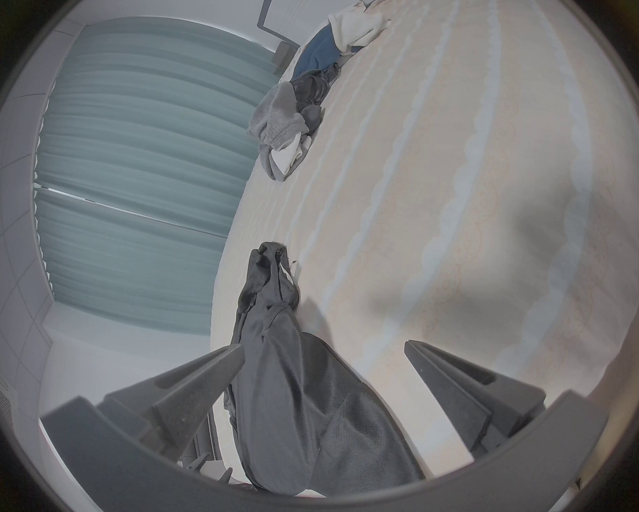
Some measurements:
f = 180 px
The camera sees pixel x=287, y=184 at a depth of 376 mm.
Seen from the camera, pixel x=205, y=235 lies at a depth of 1516 mm.
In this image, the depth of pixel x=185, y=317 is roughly 1896 mm.
